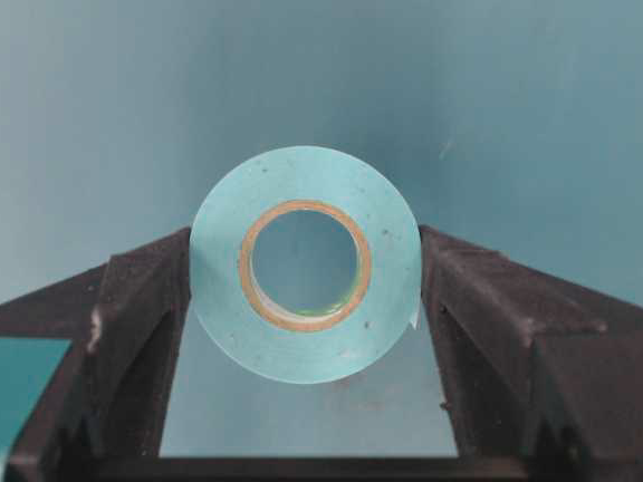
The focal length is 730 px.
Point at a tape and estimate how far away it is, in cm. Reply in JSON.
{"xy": [285, 345], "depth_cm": 16.5}
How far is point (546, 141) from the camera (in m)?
0.213
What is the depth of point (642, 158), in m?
0.214
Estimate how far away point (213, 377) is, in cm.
21.7
